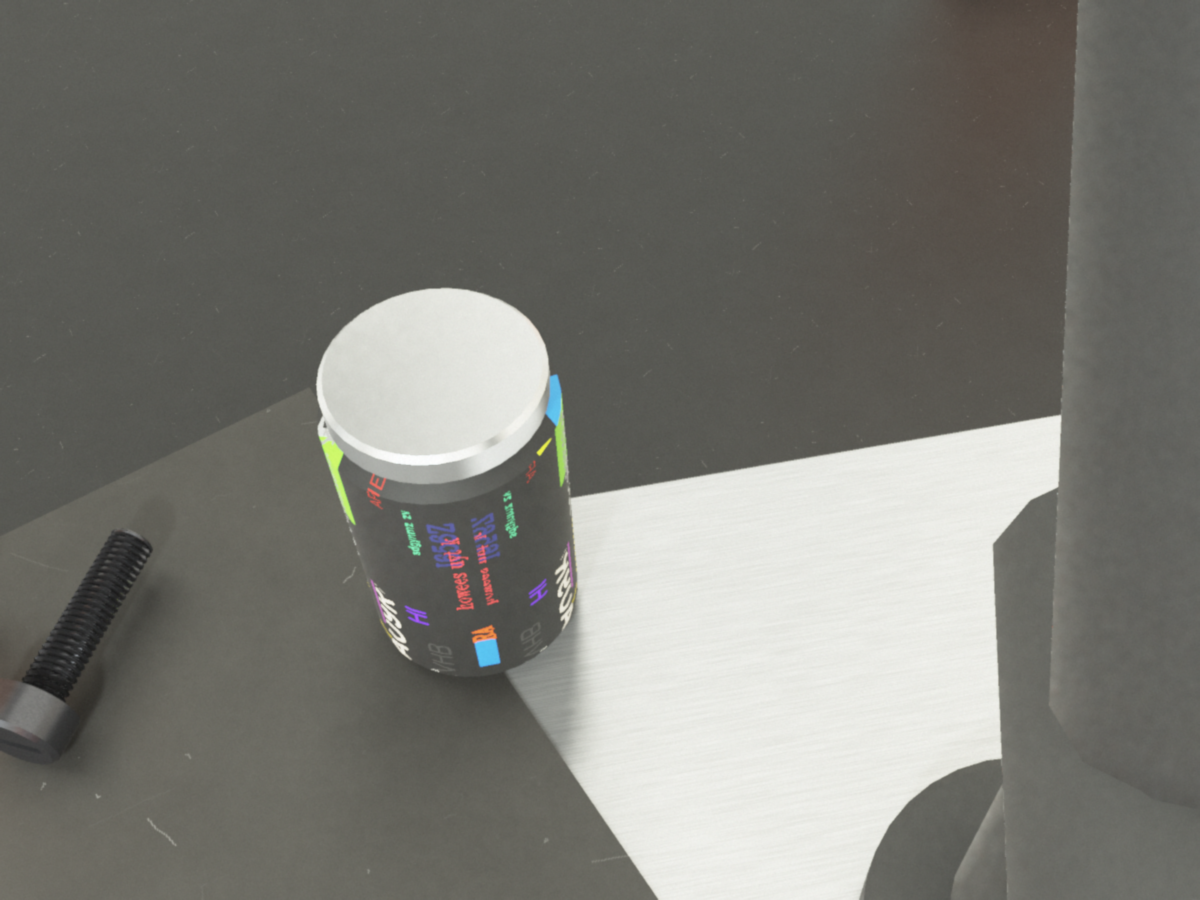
[request] closer to camera: the bolt near (66, 654) or the jar near (453, 477)?
[reply] the jar
[request] Depth to pixel (753, 51), please. (Unit: mm)
[reply] 2336 mm
[request] which one is more distant pixel (900, 863) or pixel (867, 384)
[reply] pixel (867, 384)
[request] Which one is more in the foreground, pixel (985, 494) or pixel (992, 798)?
[reply] pixel (992, 798)
[request] How far is the bolt near (66, 654) located from pixel (309, 208)? (Unit: mm)
[reply] 1675 mm
[request] is pixel (98, 480) closer than 4000 mm to the camera
Yes or no?
[reply] yes
